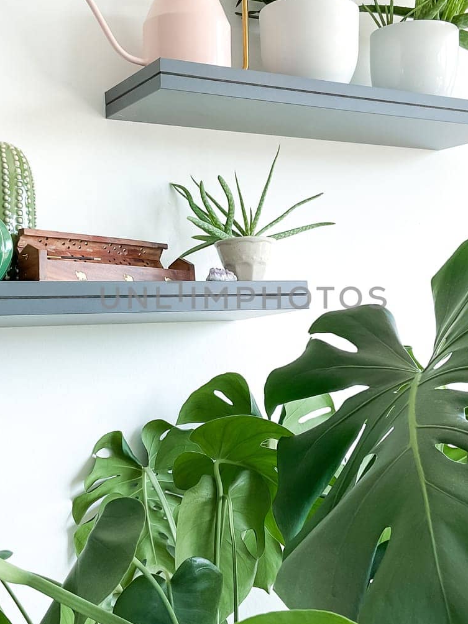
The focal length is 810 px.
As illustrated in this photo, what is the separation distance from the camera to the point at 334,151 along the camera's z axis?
138cm

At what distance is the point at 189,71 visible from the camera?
1029 millimetres

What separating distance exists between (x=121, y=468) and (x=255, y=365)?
0.29 metres

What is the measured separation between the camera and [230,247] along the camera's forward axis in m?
1.14

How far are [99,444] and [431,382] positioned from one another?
25.8 inches

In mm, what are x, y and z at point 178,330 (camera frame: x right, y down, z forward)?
(-85, 29, 1246)

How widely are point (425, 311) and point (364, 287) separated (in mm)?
147

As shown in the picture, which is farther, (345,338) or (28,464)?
(28,464)

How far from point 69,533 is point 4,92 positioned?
61cm

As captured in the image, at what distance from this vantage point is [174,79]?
1.02 meters

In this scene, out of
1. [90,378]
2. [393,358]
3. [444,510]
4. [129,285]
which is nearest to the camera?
[444,510]

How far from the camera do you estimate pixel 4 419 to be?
1098 millimetres

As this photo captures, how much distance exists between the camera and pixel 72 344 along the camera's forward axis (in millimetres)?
1152

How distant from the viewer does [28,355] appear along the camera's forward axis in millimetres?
1118

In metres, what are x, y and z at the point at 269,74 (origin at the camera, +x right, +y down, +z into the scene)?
(0.05, -0.33, 1.10)

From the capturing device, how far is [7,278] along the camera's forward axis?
103cm

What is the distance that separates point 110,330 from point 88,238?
177 mm

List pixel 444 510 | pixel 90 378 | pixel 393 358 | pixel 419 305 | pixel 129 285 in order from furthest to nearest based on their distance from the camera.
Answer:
pixel 419 305 > pixel 90 378 > pixel 129 285 > pixel 393 358 > pixel 444 510

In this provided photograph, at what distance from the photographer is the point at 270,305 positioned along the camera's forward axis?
1110 millimetres

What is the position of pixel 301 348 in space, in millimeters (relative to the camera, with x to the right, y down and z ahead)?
(114, 61, 1368)

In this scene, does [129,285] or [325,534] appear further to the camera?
[129,285]

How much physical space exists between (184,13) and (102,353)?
1.60ft

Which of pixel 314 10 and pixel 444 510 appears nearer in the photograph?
pixel 444 510
